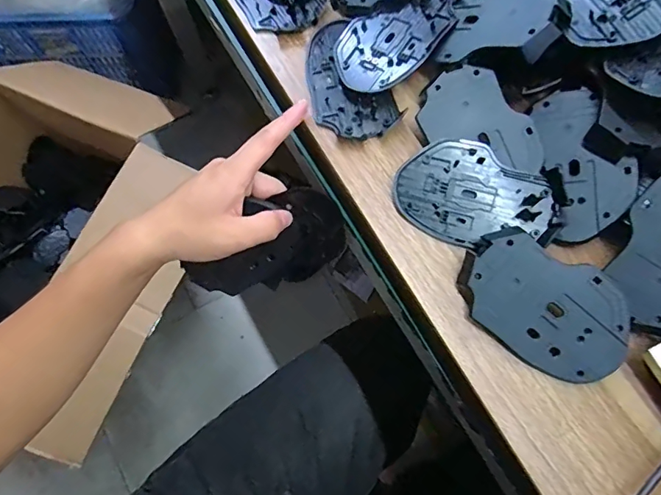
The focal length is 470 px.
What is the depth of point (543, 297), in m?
0.307
